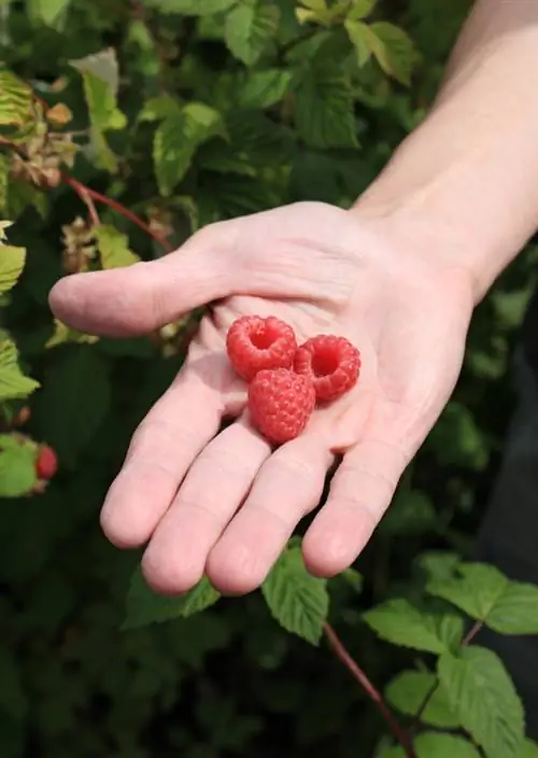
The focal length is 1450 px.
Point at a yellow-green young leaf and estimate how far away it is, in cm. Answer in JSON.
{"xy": [101, 101], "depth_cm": 48.3}
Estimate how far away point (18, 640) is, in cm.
62.5
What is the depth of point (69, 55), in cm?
50.6
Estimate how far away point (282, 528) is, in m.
0.43
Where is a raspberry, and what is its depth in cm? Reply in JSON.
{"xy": [281, 404], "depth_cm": 45.5}
